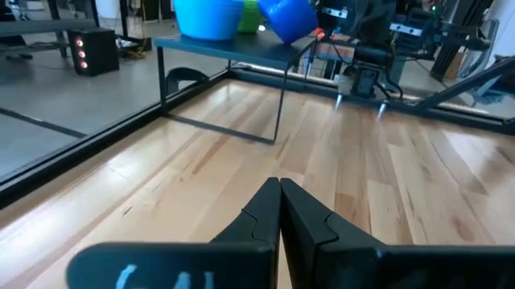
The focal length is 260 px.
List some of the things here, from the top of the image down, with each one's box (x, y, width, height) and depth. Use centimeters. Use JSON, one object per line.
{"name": "dark blue bucket", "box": [258, 0, 60, 44], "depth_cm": 43.3}
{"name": "dark blue bucket", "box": [174, 0, 70, 41], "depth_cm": 42.2}
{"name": "black box", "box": [68, 27, 51, 49], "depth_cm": 300.9}
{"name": "black chair", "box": [166, 67, 43, 28], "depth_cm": 60.1}

